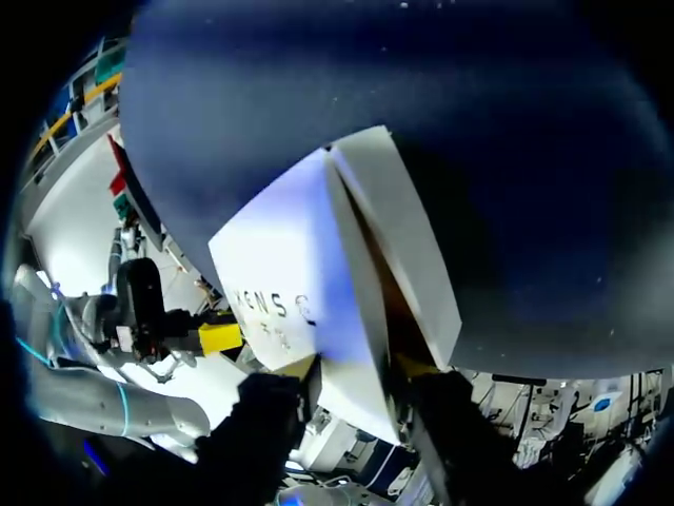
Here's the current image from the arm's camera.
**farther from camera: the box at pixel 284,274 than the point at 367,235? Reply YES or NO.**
YES

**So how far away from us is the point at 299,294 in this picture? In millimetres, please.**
105 mm

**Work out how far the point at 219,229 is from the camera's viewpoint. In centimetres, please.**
25.0 cm

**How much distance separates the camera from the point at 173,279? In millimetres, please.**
2131 mm

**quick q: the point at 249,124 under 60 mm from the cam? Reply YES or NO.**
NO

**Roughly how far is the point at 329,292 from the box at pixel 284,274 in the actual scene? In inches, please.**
1.2 in

